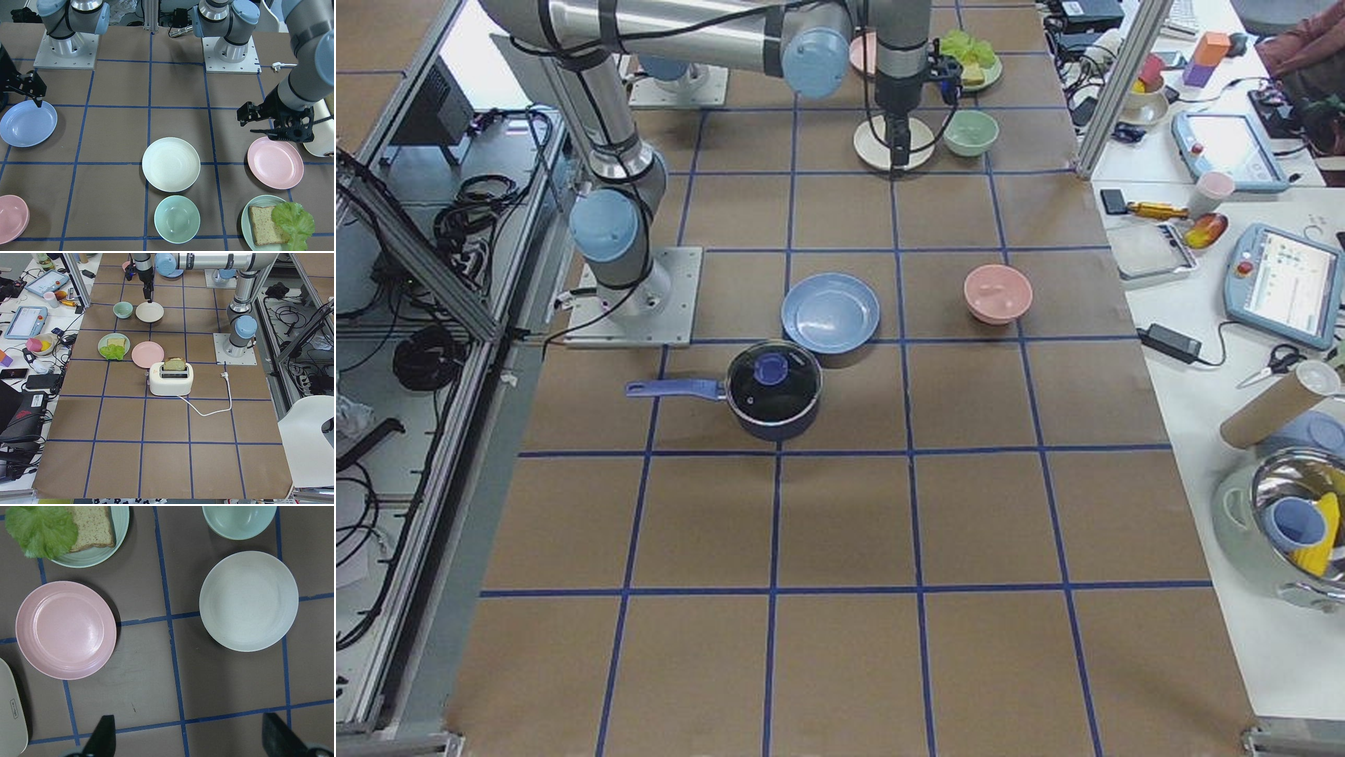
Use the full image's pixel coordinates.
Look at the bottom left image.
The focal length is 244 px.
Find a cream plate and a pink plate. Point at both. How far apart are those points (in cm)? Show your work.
Cream plate: pixel (249, 600), depth ≈ 50.0 cm
Pink plate: pixel (66, 636), depth ≈ 50.6 cm
Difference in the image plane ≈ 38.5 cm
Depth difference = 50.6 - 50.0 = 0.6 cm
Straight-line distance = √(difference in the image plane² + depth difference²) = √(38.5² + 0.6²) = 38.5 cm
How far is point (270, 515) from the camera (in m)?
0.44
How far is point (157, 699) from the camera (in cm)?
54.0
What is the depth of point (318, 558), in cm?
49.4
